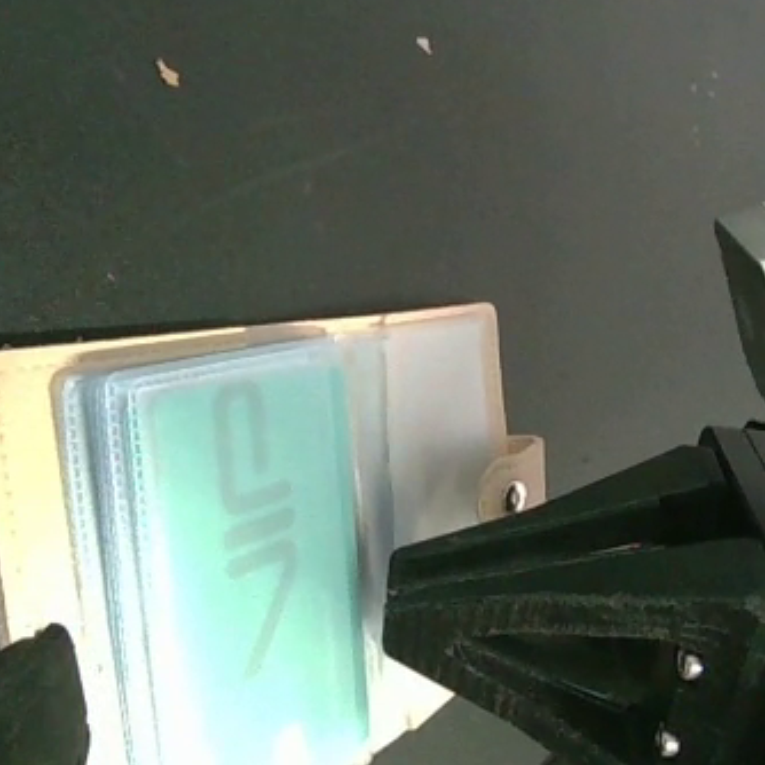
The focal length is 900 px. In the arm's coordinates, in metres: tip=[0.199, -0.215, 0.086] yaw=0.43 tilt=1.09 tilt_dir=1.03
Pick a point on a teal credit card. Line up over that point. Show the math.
Teal credit card: at (221, 456)
Spot straight below the gripper: (24, 615)
Error right in the image ≈ 0.037 m
Error up in the image ≈ 0.025 m
Image right, in the arm's axes = (cos(yaw), sin(yaw)) = (cos(0.43), sin(0.43)) = (0.909, 0.417)
Image up, in the arm's axes = (-sin(yaw), cos(yaw)) = (-0.417, 0.909)
Move = error right × image right + error up × image up = 0.037 × (0.909, 0.417) + 0.025 × (-0.417, 0.909) = (0.023, 0.038) m
Target = tip + move = (0.199, -0.215) + (0.023, 0.038) = (0.222, -0.177) m
Distance to move = √(0.023² + 0.038²) = 0.044 m
Lined up before moving (within 0.02 m)? 0.044 ≥ 0.02, so no
